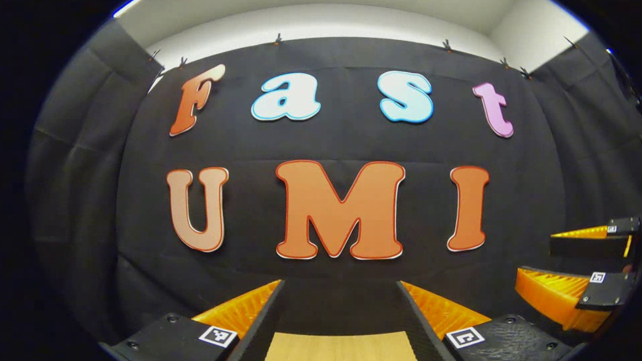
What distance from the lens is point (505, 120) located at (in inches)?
22.99

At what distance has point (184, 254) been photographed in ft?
2.16

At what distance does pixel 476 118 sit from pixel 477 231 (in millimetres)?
471

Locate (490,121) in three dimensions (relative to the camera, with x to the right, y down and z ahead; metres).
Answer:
(0.635, -0.273, 0.592)

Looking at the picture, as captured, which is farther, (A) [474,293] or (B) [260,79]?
(B) [260,79]

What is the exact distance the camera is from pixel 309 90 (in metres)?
0.69

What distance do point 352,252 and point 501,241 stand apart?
55.2 cm

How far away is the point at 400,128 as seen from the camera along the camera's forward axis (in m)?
0.63

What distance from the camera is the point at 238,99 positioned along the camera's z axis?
2.375ft

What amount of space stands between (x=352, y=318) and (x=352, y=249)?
0.955ft

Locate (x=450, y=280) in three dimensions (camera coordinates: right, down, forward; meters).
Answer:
(0.423, 0.374, 0.535)

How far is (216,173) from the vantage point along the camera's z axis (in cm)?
67.1

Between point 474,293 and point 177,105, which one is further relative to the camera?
point 177,105

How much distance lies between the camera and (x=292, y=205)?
24.65 inches

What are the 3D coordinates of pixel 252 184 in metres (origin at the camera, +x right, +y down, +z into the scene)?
(-0.219, 0.012, 0.655)

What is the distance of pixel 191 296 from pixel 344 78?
1.13m

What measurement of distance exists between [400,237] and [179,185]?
816 mm

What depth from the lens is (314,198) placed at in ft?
2.04

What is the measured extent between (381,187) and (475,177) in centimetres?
33.6

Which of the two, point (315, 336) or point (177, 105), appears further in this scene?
point (177, 105)

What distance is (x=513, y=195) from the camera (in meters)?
0.55
